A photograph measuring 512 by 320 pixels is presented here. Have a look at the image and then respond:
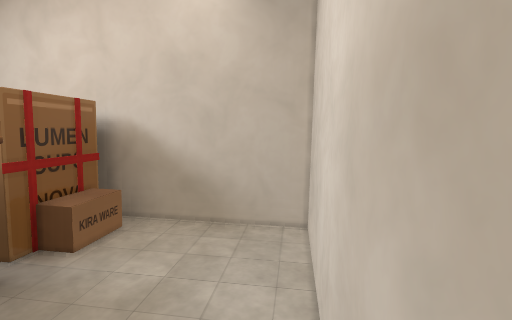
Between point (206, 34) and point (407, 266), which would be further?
point (206, 34)

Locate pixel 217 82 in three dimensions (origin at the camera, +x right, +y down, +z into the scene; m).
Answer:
(-0.316, -0.635, 2.354)

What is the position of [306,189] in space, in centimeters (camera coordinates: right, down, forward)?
(41.2, 24.1, 234.4)

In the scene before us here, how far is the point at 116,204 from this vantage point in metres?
2.22

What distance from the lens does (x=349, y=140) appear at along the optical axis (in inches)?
28.21

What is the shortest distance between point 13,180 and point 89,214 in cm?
46.2

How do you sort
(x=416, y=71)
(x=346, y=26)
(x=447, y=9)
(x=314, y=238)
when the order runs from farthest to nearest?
(x=314, y=238), (x=346, y=26), (x=416, y=71), (x=447, y=9)

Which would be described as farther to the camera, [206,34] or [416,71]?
[206,34]

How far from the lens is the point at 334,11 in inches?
44.03

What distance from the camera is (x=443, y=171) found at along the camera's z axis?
263 millimetres

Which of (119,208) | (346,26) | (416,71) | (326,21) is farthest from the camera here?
(119,208)

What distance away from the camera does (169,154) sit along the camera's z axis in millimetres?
2471

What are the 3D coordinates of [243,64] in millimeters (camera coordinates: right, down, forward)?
(-101, -769, 2311)

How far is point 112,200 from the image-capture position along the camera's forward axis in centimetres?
216.7

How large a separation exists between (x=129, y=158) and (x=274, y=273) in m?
1.66

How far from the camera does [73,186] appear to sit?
6.934ft

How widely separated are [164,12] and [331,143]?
6.605ft

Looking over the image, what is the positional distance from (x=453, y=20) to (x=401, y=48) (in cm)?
12.9

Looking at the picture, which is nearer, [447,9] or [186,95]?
[447,9]

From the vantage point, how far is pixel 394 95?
0.40 meters

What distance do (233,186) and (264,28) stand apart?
1.30 meters

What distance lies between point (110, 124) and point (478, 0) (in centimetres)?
272.0

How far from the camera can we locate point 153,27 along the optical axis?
237.9 centimetres
